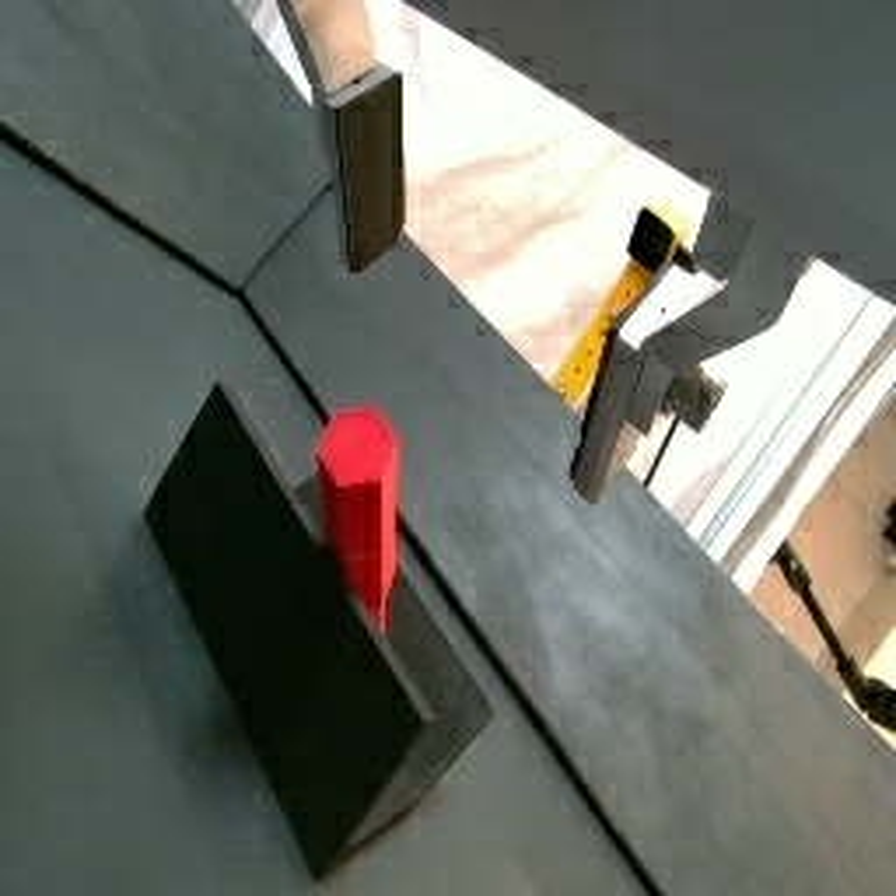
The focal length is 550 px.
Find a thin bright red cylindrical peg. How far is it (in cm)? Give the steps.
Position in the image: (355, 453)
Endpoints: (327, 518), (393, 518)
Apparent size = 393 - 327 = 66 px
Actual size ≈ 1.9 cm
Depth = focal length * actual size / apparent size = 550 * 1.9 / 66 = 15.8 cm
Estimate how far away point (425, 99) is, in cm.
71.6
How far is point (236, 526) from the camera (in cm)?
18.5
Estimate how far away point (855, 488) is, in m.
1.888
